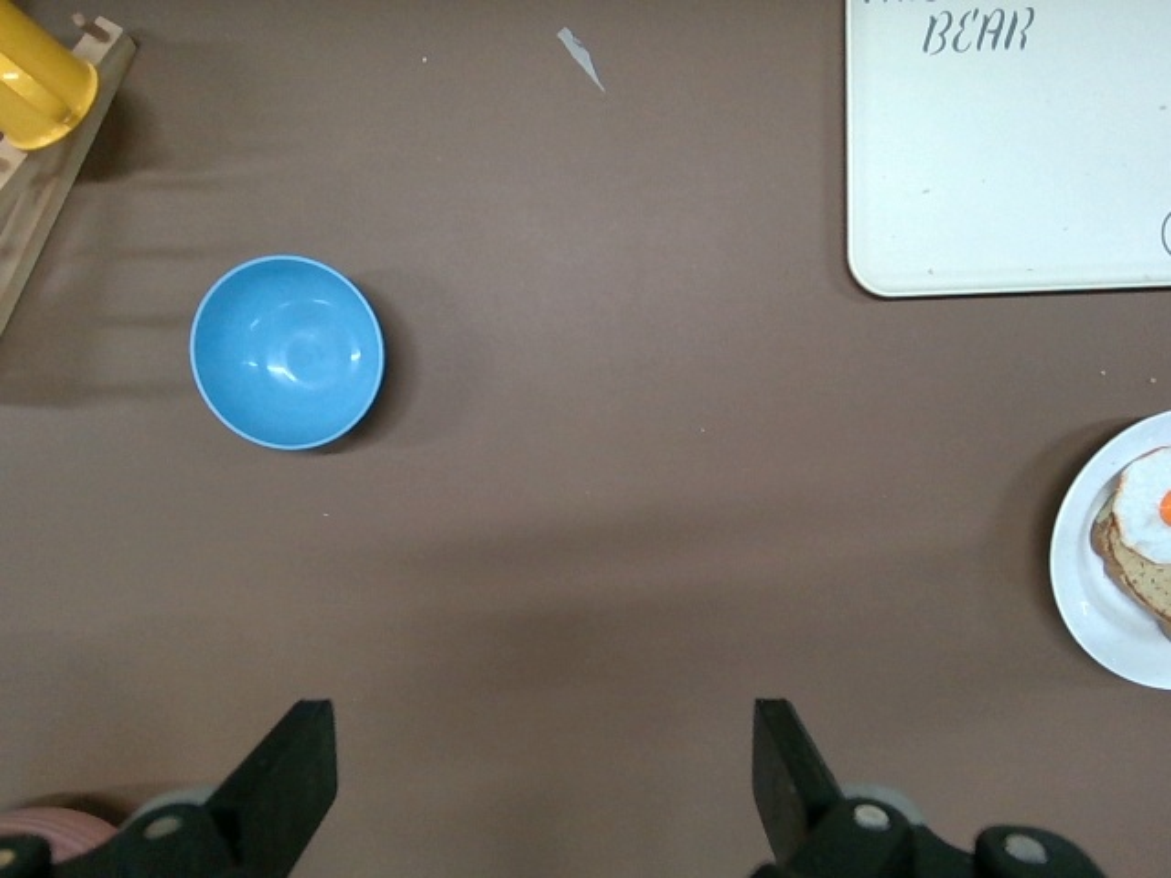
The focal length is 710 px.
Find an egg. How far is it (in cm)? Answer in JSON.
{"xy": [1144, 485], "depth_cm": 53.0}
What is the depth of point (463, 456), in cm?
55.1
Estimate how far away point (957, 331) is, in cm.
54.6
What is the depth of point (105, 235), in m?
0.532
